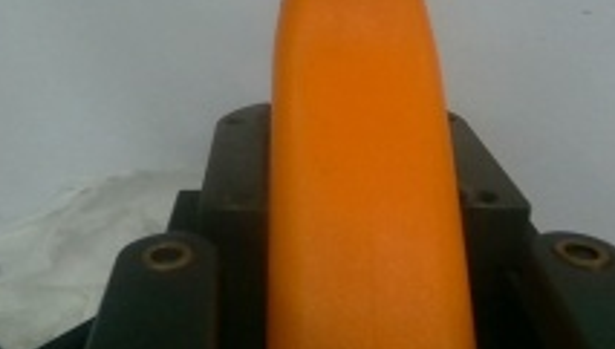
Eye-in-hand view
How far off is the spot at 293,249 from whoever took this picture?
The spot at 293,249 sits about 7.4 cm away.
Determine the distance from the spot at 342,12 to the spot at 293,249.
Estimated: 3.6 cm.
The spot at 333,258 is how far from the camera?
Close to 7.3 cm.
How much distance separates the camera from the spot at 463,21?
About 17.5 cm.
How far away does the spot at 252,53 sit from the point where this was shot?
Somewhere near 17.5 cm.
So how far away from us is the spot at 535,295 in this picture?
Depth: 7.2 cm.
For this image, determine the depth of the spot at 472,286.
The camera is 8.2 cm from the spot at 472,286.
